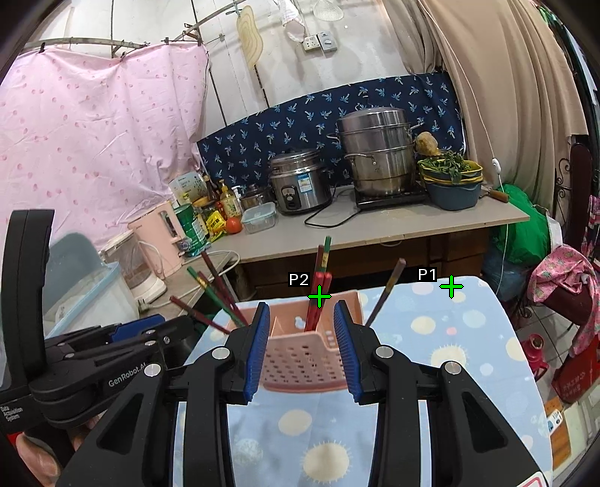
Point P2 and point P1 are 36.5 centimetres apart.
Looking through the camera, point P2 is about 23.2 centimetres away.
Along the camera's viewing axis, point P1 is 42.6 centimetres out.
